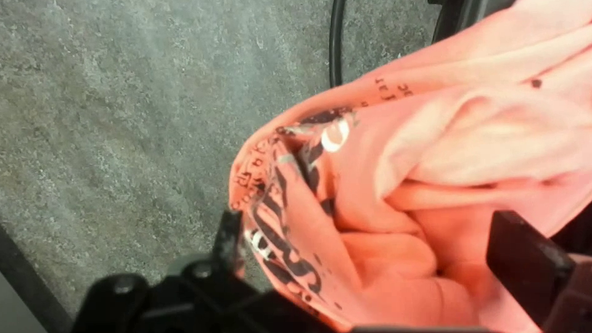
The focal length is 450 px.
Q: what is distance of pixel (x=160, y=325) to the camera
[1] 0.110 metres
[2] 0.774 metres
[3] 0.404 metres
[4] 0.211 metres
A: 1
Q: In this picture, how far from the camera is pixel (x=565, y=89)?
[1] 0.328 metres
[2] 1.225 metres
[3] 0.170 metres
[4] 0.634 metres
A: 3
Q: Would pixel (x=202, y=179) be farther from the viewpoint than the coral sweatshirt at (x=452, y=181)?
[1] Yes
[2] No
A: 1
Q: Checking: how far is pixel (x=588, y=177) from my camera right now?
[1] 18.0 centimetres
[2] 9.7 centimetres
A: 1
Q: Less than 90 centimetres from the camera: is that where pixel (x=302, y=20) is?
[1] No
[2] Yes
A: 1
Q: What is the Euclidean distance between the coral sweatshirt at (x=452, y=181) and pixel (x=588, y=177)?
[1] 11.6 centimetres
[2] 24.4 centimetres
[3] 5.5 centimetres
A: 3
